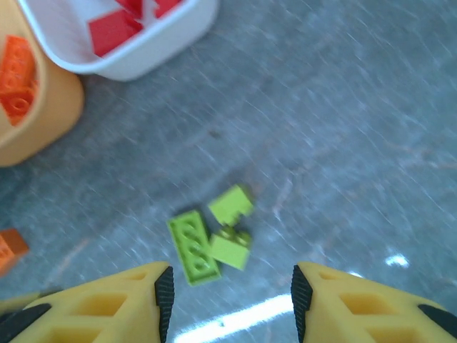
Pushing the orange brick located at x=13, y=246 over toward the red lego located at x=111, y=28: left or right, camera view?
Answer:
Right.
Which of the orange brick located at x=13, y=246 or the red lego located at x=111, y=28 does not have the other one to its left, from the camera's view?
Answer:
The orange brick.
